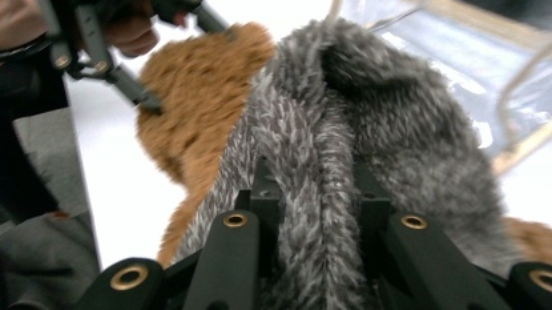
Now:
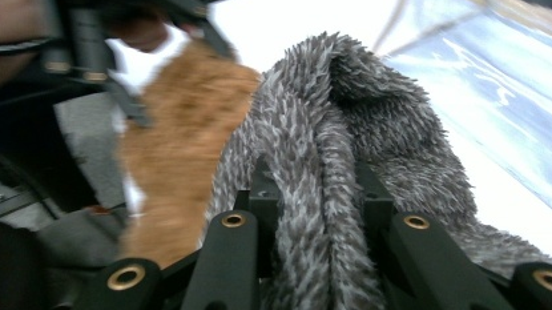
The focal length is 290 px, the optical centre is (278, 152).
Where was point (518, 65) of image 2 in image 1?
[449, 52]
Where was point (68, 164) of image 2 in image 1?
[26, 172]
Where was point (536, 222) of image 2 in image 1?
hidden
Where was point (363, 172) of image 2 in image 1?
on the gripper
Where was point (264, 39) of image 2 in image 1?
hidden
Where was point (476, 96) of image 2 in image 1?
hidden
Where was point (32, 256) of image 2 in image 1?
out of view
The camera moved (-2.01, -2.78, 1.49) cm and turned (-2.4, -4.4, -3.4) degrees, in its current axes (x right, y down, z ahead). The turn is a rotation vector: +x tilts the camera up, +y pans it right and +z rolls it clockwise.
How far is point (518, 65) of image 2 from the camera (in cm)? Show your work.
In image 1: (449, 52)
Lens distortion: small
Without the rotation = (449, 52) rotated by (2.4, 4.4, 3.4) degrees = (490, 44)
Parallax in x = 490 - 518 = -28 px
Pixels from centre = 490 - 278 = 212 px
Depth = (focal length * move right - pixels from centre * move ahead) / parallax = (290 * (-2.01) - 212 * 1.49) / (-28) = (-582.9 - 315.88) / (-28) = -898.78 / (-28) = 32.1 cm
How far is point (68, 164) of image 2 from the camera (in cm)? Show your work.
In image 1: (26, 172)
Lens distortion: small
Without the rotation = (26, 172) rotated by (2.4, 4.4, 3.4) degrees = (63, 146)
Parallax in y = 146 - 164 = -18 px
Pixels from centre = 146 - 152 = -6 px
Depth = (focal length * move down - pixels from centre * move ahead) / parallax = (290 * (-2.78) - (-6) * 1.49) / (-18) = (-806.2 - (-8.94)) / (-18) = -797.26 / (-18) = 44.3 cm
